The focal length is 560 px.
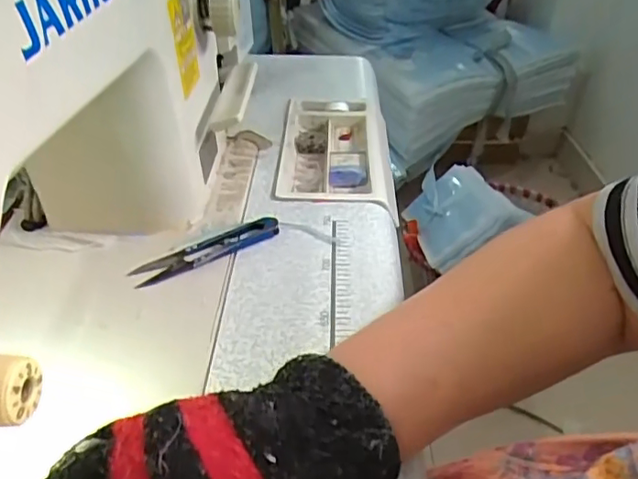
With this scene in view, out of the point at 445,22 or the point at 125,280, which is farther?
the point at 445,22

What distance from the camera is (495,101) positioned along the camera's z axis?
4.996 feet

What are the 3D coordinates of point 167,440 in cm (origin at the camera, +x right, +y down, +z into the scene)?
(-5.6, 7.5, 21.1)

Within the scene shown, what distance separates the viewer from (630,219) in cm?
30.1

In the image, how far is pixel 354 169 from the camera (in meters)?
0.492

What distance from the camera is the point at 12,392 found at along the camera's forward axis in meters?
0.152

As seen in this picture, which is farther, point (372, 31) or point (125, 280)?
point (372, 31)

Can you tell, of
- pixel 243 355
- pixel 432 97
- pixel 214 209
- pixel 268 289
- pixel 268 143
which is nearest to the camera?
pixel 243 355

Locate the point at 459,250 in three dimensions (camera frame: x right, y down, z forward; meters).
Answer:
(0.270, 0.020, 1.076)

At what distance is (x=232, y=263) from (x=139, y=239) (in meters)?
0.075

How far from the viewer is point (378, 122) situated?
57.7 cm

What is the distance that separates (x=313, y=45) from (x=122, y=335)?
1.783 meters

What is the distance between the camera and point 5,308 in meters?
0.362

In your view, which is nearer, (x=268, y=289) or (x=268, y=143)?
(x=268, y=289)

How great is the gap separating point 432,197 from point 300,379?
105.6 cm

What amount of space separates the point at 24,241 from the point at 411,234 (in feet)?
2.938

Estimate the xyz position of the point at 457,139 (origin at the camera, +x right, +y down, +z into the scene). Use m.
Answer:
(0.432, -0.309, 1.742)

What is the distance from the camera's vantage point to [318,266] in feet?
1.267

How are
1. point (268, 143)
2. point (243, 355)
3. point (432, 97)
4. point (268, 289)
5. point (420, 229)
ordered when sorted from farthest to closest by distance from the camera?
point (432, 97)
point (420, 229)
point (268, 143)
point (268, 289)
point (243, 355)

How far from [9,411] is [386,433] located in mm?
142

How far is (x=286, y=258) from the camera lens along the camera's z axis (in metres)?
0.395

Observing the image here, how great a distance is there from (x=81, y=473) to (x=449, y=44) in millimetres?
1506

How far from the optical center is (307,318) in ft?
1.143
